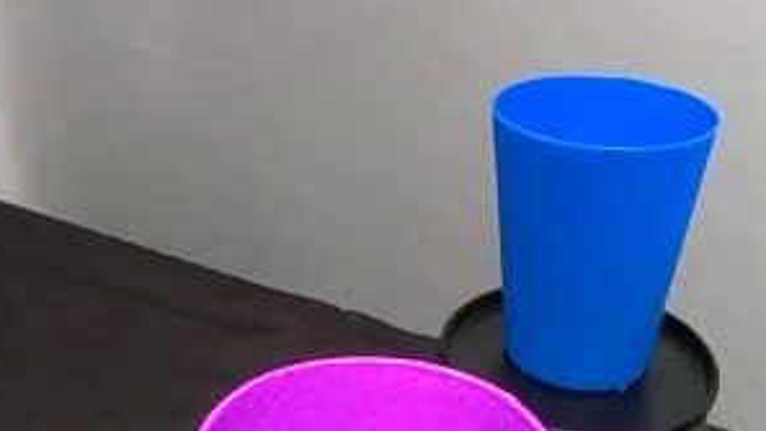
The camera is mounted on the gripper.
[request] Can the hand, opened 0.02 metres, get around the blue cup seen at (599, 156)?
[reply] no
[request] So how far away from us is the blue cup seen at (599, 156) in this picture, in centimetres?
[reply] approximately 26.5 centimetres
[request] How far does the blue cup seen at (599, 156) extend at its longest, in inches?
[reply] approximately 3.8 inches
